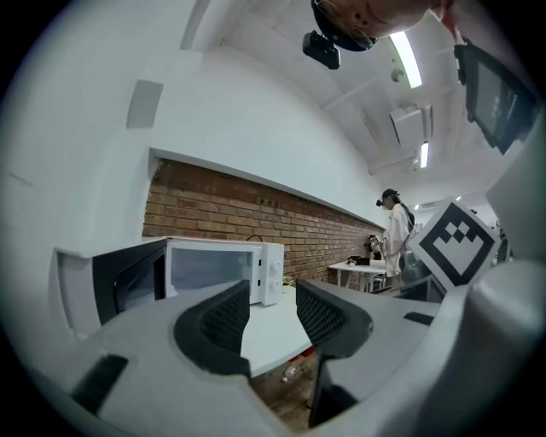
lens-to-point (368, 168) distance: 2764 millimeters
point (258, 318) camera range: 361 millimeters
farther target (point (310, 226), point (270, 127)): point (310, 226)
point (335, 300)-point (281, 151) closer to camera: point (335, 300)
